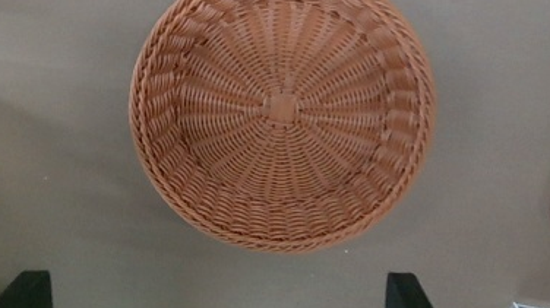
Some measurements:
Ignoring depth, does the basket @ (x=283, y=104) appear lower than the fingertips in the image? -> No.
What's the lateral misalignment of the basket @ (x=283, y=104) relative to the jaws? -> My estimate is 1.3 in right.
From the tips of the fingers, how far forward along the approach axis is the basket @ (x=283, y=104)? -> 16.6 in or so.
